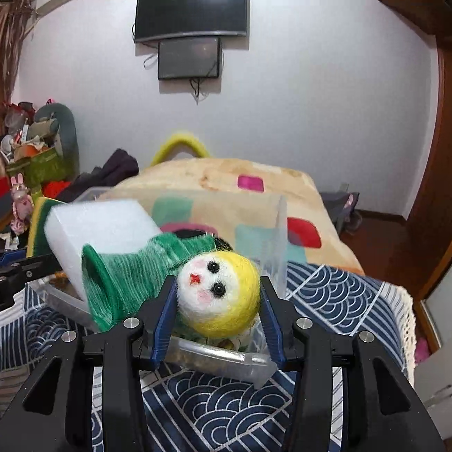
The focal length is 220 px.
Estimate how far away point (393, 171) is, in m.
1.325
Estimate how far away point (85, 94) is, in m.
1.153
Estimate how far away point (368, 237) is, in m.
1.399
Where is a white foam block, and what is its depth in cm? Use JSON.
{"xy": [120, 226], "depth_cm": 16.0}
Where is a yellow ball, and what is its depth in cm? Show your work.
Pixel: (218, 284)
Edges: (178, 295), (260, 294)
Span in the image = sqrt((260 - 178)^2 + (295 - 294)^2) = 82 px
True span ≈ 4.1 cm
Distance from the camera = focal length * true span / span in the image = 220 * 4.1 / 82 = 11.0 cm
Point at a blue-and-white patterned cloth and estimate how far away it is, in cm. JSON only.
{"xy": [197, 411], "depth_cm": 11.8}
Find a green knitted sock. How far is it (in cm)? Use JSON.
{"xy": [120, 283], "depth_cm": 10.0}
